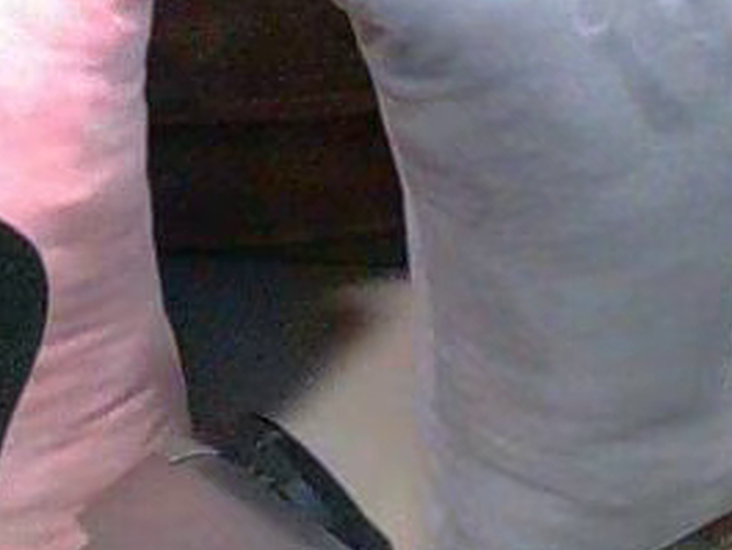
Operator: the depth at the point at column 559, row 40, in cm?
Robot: 38.5 centimetres
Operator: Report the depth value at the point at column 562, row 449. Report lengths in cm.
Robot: 54.1 centimetres
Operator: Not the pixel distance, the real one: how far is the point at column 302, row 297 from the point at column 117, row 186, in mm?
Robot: 320 millimetres
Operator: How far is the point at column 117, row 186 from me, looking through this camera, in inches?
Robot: 17.2 inches
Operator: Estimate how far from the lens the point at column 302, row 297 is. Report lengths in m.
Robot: 0.749 metres
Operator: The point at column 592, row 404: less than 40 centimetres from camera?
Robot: No
